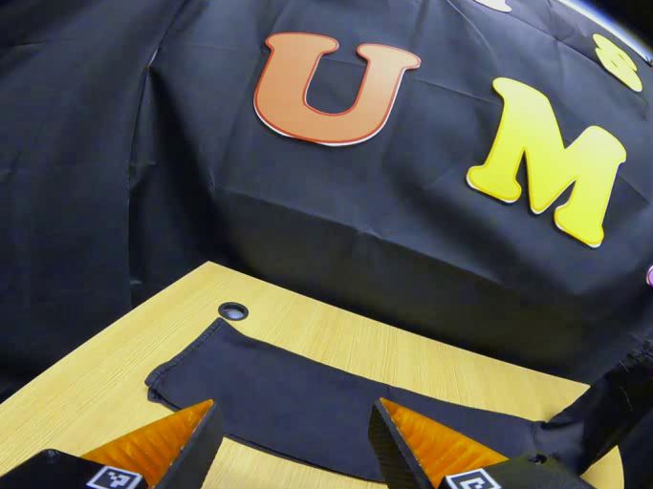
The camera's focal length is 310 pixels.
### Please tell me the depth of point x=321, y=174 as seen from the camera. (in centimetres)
55.5 cm

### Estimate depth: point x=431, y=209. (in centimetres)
52.7 cm

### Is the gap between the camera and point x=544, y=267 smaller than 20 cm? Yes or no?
no

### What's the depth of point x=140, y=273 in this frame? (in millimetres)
710 mm

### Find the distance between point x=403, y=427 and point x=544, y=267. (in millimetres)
568 mm

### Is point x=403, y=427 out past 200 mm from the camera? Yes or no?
no

